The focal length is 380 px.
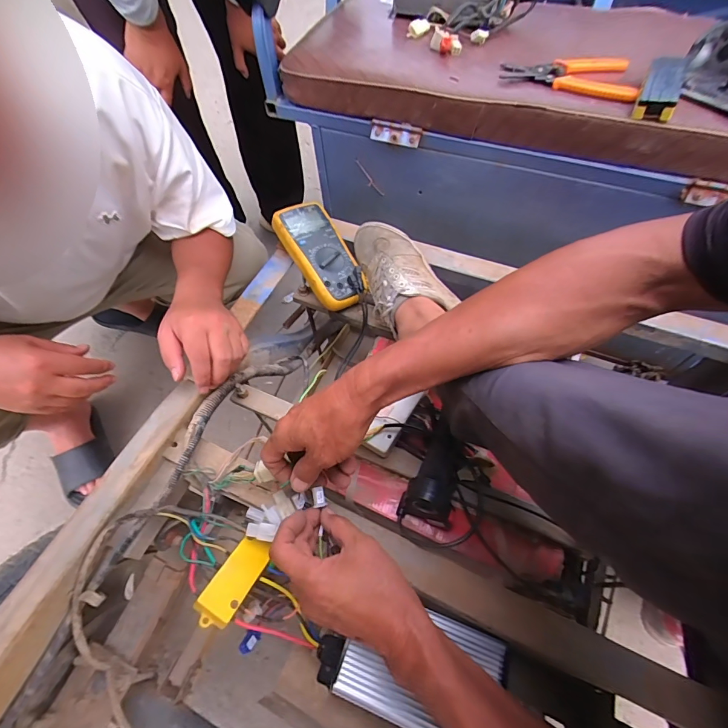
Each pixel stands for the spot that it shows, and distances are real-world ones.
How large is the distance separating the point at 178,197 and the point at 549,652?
2.311 ft

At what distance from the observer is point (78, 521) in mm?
412

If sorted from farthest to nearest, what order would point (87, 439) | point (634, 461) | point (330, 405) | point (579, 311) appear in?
point (87, 439) → point (330, 405) → point (579, 311) → point (634, 461)

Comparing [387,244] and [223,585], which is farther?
[387,244]

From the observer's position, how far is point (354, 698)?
34.5 centimetres

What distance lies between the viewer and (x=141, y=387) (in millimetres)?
1018

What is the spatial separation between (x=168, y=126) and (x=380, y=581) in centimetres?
58.3

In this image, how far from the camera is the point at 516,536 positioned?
427mm

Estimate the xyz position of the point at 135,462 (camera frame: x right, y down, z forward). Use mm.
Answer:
(-269, 116, 445)

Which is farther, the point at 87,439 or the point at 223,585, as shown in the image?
the point at 87,439

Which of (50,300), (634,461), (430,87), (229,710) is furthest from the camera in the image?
(229,710)

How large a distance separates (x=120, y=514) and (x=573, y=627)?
0.489 m

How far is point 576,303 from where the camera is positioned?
0.935ft

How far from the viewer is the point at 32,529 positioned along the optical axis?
82.1 cm

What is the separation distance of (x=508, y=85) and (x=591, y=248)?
304 millimetres

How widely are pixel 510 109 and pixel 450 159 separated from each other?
9.5 centimetres

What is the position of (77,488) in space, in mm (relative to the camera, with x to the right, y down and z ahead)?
(-632, 275, 833)

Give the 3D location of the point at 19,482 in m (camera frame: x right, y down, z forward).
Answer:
(-0.796, 0.273, 0.873)

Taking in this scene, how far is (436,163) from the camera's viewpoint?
1.785 feet

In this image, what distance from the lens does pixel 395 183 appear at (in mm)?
596

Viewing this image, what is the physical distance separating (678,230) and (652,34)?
1.819 ft

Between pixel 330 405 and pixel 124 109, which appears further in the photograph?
pixel 124 109

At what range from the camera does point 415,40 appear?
0.534 m
